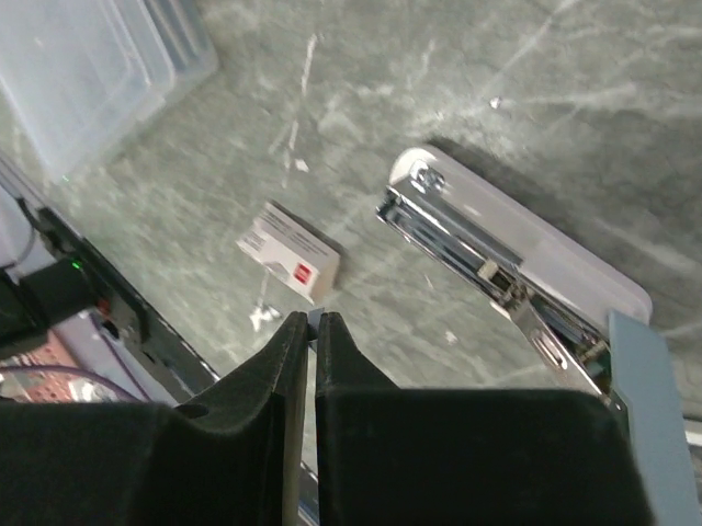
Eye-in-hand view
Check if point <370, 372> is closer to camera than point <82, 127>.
Yes.
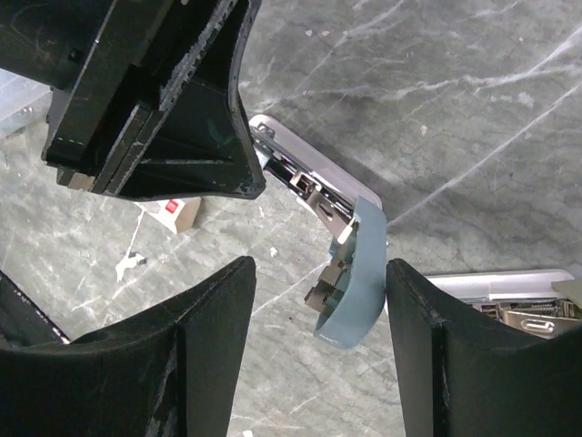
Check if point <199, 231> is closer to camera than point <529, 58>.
No.
